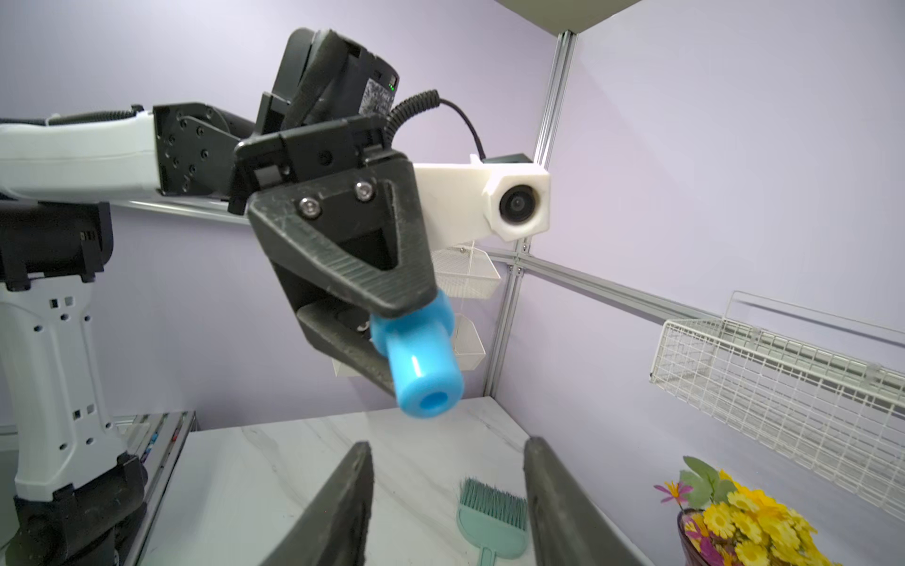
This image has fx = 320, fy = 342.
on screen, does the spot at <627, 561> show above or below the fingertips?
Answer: below
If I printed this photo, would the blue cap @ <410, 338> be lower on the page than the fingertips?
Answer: no
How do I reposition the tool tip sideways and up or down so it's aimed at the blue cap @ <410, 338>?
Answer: left 1.0 cm / up 3.6 cm
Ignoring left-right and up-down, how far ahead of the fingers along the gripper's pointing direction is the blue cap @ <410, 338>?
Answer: about 0.6 cm
